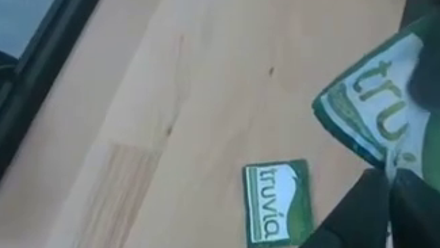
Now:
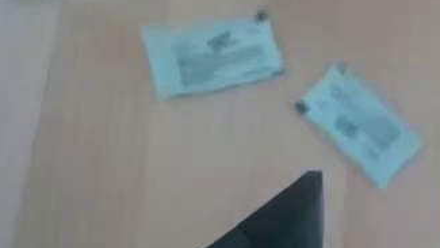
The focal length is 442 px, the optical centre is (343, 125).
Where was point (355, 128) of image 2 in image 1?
out of view
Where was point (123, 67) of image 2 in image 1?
out of view
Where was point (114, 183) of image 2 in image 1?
out of view
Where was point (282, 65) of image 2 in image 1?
out of view
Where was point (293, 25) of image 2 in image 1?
out of view
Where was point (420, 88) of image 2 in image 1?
out of view
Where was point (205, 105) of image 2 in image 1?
out of view
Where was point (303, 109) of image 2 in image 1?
out of view
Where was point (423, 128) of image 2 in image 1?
out of view
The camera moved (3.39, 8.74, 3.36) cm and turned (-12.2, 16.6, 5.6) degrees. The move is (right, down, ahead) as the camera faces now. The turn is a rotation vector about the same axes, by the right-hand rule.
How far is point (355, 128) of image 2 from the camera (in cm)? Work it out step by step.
In image 1: out of view, so can't triangulate
Depth ≈ 22.0 cm
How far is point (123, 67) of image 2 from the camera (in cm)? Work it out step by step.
In image 1: out of view, so can't triangulate
Depth ≈ 20.3 cm
